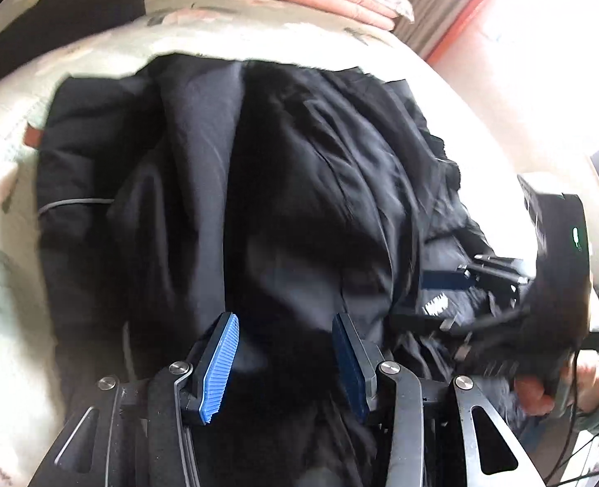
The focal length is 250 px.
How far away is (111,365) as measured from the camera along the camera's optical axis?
4.46 inches

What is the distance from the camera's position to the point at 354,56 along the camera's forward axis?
520mm

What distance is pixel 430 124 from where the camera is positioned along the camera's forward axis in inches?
19.31

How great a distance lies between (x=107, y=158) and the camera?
0.525 ft

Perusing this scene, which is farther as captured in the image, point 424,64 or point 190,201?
point 424,64

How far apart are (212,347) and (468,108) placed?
1229mm

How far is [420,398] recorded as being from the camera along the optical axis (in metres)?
0.055

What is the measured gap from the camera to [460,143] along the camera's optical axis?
0.534 meters

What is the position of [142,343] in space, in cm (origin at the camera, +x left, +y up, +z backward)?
(9.6, -6.2, -12.6)

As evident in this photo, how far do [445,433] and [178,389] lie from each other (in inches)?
3.15

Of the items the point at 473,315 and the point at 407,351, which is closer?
the point at 407,351

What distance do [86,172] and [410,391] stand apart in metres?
0.250

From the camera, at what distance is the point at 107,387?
0.052 meters

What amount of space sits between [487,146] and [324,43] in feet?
2.118

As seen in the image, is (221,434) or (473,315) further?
(473,315)

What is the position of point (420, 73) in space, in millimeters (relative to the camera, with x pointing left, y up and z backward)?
(-463, 642, -720)

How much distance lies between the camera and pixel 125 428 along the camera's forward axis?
0.142 feet
